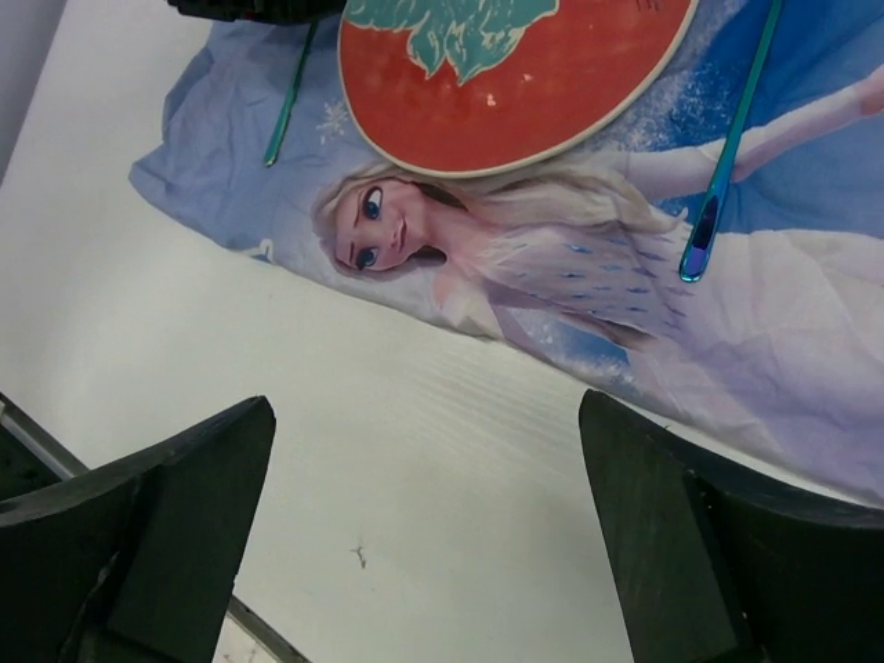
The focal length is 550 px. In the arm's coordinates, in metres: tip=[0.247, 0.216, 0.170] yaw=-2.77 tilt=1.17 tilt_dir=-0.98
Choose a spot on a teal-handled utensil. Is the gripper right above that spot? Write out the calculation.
Teal-handled utensil: at (698, 252)
Going straight down, the gripper lands at: (566, 434)
Offset right in the picture ≈ 0.069 m
Offset up in the picture ≈ 0.079 m
Picture right, in the arm's axes = (cos(yaw), sin(yaw)) = (cos(-2.77), sin(-2.77)) = (-0.932, -0.363)
Picture up, in the arm's axes = (-sin(yaw), cos(yaw)) = (0.363, -0.932)
Move = offset right * picture right + offset up * picture up = 0.069 * (-0.932, -0.363) + 0.079 * (0.363, -0.932) = (-0.036, -0.099) m
Target = tip + move = (0.247, 0.216) + (-0.036, -0.099) = (0.211, 0.117) m
Distance to move = sqrt((-0.036)^2 + (-0.099)^2) = 0.105 m
Lined up (within 0.02 m)? 0.105 >= 0.02, so no
